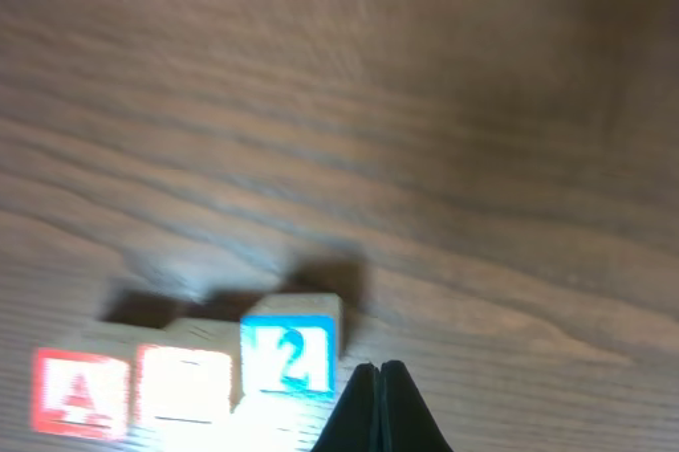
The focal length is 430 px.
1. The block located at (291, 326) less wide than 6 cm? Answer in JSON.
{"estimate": true}
